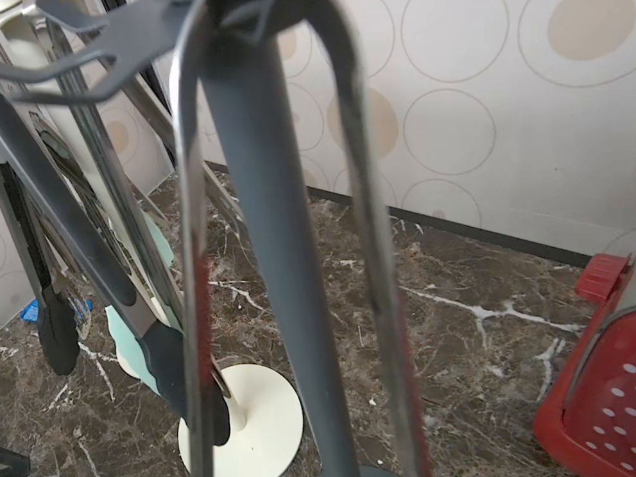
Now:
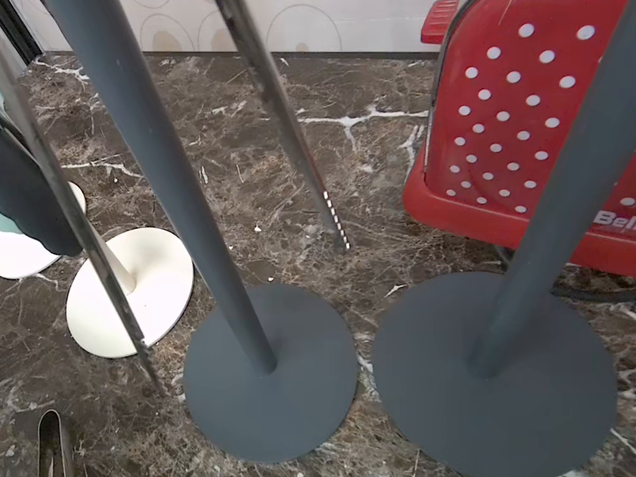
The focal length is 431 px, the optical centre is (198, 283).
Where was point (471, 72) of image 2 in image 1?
[629, 367]
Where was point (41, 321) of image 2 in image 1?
[154, 429]
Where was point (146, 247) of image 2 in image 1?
[258, 383]
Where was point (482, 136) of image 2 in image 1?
[635, 419]
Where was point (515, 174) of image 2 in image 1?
out of view
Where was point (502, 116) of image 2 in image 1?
out of view
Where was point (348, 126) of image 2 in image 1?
[480, 317]
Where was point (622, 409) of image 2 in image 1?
out of view
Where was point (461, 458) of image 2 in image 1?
out of view
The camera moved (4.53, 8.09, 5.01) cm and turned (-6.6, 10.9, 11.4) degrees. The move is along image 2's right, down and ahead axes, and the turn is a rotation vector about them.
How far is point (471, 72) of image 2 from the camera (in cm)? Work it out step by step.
In image 1: (629, 367)
Lens distortion: small, but non-square pixels can throw off triangulation
Estimated depth ≈ 24.6 cm
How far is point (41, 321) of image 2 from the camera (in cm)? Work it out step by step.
In image 1: (154, 429)
Lens distortion: small, but non-square pixels can throw off triangulation
Estimated depth ≈ 45.5 cm
